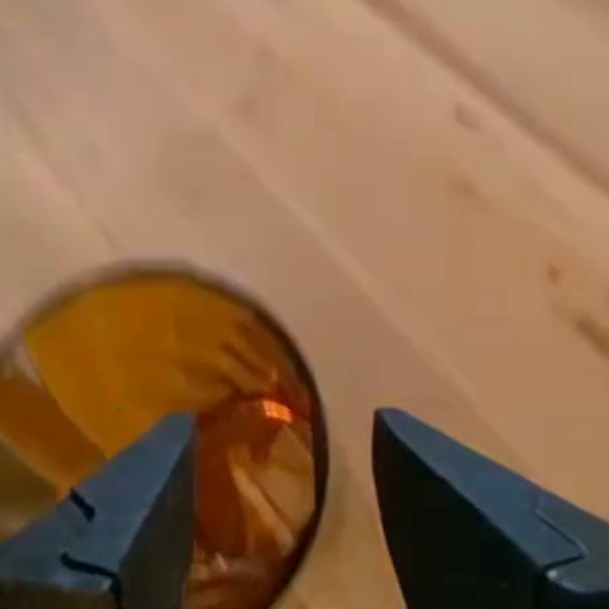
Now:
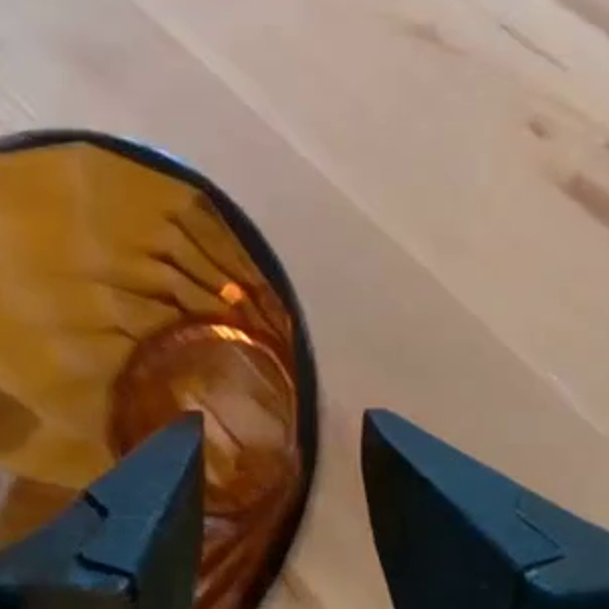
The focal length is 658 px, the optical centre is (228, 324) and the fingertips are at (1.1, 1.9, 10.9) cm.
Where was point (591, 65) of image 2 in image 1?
[600, 224]
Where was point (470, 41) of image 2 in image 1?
[501, 197]
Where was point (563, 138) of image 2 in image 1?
[574, 283]
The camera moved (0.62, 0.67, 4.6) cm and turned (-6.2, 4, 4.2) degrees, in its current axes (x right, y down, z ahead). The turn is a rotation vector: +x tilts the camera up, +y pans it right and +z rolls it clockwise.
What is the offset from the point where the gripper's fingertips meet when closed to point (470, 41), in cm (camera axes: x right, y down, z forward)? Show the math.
In image 1: (501, 197)
Lens distortion: small
Without the rotation = (501, 197) rotated by (6.2, -4, -4.2) degrees = (443, 107)
Disparity in y = 107 − 41 = 66 px
Pixels from centre = 107 − 324 = -217 px
Depth = (focal length × move down − pixels from centre × move ahead) / disparity = (658 × 0.67 − (-217) × 4.6) / 66 = (440.86 − (-998.2)) / 66 = 1439.06 / 66 = 21.8 cm
Right of the camera = (x − centre x) × depth / focal length = (470 − 228) × 21.8 / 658 = 8.0 cm
Down from the camera = (y − centre y) × depth / focal length = (41 − 324) × 21.8 / 658 = -9.4 cm
Offset = (right, down, depth) − fingertips = (8.0, -9.4, 21.8) − (1.1, 1.9, 10.9) = (6.9, -11.3, 10.9) cm
If I closed now, would that point be between the fingertips? no
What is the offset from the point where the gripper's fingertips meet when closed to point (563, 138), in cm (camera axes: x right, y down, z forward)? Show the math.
In image 1: (574, 283)
Lens distortion: small
Without the rotation = (574, 283) rotated by (6.2, -4, -4.2) degrees = (515, 190)
Disparity in y = 190 − 138 = 52 px
Pixels from centre = 190 − 324 = -134 px
Depth = (focal length × move down − pixels from centre × move ahead) / disparity = (658 × 0.67 − (-134) × 4.6) / 52 = (440.86 − (-616.4)) / 52 = 1057.26 / 52 = 20.3 cm
Right of the camera = (x − centre x) × depth / focal length = (563 − 228) × 20.3 / 658 = 10.3 cm
Down from the camera = (y − centre y) × depth / focal length = (138 − 324) × 20.3 / 658 = -5.7 cm
Offset = (right, down, depth) − fingertips = (10.3, -5.7, 20.3) − (1.1, 1.9, 10.9) = (9.2, -7.6, 9.4) cm
If I closed now, would that point be between the fingertips? no
